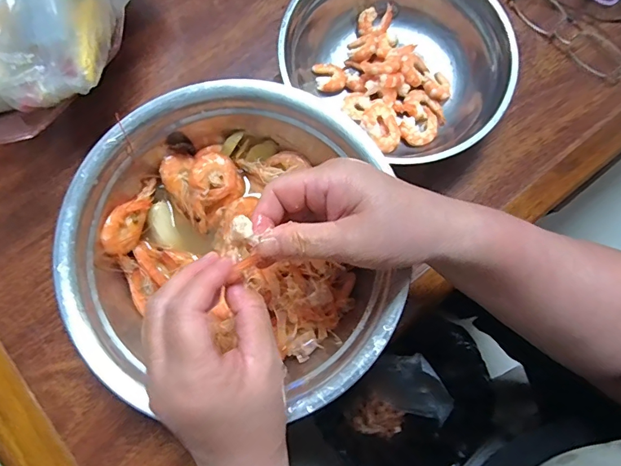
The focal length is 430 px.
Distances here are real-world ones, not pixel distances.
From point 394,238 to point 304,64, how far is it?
9.46 inches

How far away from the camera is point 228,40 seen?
1.421ft

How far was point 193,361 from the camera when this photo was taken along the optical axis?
0.687ft

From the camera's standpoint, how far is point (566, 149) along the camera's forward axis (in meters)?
0.418

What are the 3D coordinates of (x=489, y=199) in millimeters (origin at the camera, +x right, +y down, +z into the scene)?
(164, -30, 403)

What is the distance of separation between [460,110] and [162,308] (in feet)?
1.165

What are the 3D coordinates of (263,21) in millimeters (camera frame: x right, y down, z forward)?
(-47, -213, 437)

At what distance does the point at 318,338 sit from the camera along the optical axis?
342 mm

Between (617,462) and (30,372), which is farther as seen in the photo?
(30,372)

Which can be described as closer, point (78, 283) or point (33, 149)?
point (78, 283)

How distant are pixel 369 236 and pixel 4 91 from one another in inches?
12.17

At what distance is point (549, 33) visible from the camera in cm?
43.8

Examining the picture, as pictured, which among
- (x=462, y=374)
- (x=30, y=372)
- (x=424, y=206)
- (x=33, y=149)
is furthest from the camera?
(x=462, y=374)

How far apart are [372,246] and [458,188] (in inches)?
7.65

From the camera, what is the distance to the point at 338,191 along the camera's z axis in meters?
0.249

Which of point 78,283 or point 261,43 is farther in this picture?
point 261,43

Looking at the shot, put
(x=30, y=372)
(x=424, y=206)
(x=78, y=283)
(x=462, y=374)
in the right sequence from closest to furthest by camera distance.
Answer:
(x=424, y=206) < (x=78, y=283) < (x=30, y=372) < (x=462, y=374)

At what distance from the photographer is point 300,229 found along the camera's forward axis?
25.8cm

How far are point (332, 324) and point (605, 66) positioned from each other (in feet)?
1.230

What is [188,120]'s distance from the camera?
0.343 meters

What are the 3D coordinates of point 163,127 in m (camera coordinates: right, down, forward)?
(-0.115, -0.082, 0.338)

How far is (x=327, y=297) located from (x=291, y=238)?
0.094 metres

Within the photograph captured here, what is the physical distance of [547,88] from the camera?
0.430 m
